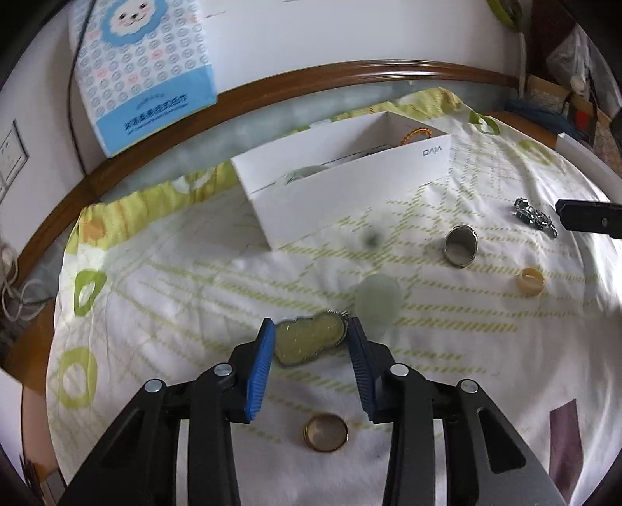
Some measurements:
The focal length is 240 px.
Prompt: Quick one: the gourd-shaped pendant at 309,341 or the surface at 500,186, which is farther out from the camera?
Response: the surface at 500,186

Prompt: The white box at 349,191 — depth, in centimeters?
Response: 16.8 cm

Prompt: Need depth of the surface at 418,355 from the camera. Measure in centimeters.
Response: 11.0 cm

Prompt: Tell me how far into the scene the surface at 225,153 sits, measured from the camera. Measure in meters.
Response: 0.305 m

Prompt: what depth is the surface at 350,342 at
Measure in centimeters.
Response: 11.0 cm

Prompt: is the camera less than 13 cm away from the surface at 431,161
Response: no

